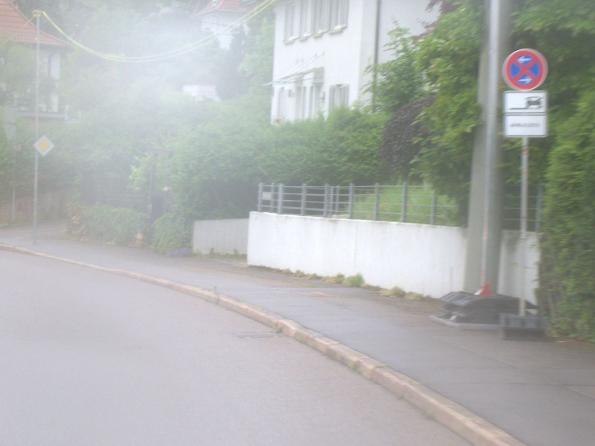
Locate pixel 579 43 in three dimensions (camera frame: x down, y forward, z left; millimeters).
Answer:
(-1918, 16109, -3027)

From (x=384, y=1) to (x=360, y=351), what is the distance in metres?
26.8

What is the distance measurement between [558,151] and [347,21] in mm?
27288

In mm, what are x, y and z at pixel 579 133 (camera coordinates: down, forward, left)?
(-911, 15430, -2895)

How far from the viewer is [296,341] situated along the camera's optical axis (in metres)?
15.3

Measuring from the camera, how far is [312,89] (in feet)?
160

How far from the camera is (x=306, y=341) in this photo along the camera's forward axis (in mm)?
15337

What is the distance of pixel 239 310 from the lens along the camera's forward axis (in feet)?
63.6

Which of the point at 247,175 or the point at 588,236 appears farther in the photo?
the point at 247,175

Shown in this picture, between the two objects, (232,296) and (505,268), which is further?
(232,296)

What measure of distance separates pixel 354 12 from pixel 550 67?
27999 millimetres

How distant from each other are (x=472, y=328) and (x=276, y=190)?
751 inches

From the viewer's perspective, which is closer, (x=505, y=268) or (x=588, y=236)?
(x=588, y=236)

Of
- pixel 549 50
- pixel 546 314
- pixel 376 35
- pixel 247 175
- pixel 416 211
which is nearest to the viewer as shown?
pixel 546 314

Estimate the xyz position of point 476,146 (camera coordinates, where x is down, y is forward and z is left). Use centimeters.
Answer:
(-88, 1752, -210)

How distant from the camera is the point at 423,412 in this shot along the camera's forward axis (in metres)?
10.4

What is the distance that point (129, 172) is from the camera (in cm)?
4547

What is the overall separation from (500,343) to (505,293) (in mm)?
1848

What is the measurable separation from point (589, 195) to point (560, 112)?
0.87 meters

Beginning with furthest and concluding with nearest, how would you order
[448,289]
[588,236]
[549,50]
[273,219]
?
[273,219], [448,289], [549,50], [588,236]

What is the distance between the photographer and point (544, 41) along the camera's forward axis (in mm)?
17568

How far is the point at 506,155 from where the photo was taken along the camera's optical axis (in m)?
15.9

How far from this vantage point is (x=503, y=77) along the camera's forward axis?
15.3m
